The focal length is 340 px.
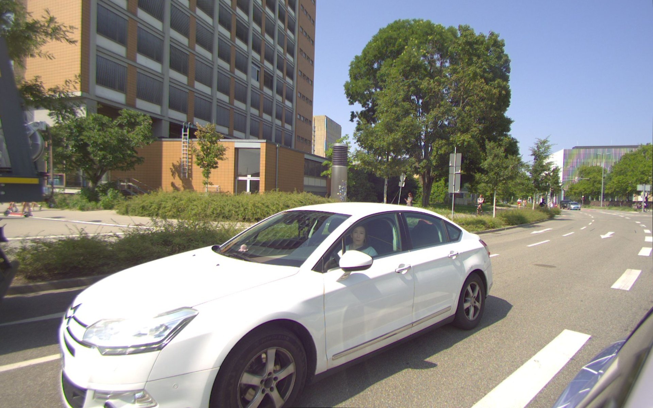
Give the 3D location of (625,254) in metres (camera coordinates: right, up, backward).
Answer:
(8.92, -1.53, -9.93)

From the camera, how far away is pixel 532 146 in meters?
29.1

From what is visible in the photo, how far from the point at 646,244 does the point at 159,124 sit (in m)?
33.0

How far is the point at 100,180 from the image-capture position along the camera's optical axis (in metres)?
28.2

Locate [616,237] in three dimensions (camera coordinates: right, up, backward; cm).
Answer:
(1295, -156, -1486)

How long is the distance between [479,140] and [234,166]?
24022 mm

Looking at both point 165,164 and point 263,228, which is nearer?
point 263,228

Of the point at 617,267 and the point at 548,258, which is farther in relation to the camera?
the point at 548,258

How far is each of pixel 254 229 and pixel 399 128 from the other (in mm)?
9615

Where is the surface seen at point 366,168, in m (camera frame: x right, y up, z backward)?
(1.75, 1.19, -13.20)

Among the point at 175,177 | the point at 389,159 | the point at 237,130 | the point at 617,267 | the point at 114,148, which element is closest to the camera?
the point at 617,267

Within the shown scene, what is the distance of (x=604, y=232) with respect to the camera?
54.9ft

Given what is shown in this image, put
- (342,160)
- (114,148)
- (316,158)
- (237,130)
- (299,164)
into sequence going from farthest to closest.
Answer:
(237,130), (316,158), (299,164), (114,148), (342,160)

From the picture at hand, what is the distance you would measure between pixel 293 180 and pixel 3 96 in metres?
23.9

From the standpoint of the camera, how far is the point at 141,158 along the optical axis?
2298 cm

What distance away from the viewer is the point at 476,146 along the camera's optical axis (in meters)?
28.7

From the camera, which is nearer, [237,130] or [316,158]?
[316,158]

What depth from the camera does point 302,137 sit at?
2373 inches

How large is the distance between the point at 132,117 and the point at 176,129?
10.1 metres

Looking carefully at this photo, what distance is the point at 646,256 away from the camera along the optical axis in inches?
370

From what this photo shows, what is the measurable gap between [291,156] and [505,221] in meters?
16.3

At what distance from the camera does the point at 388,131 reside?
40.4ft

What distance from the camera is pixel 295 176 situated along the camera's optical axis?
2860 cm
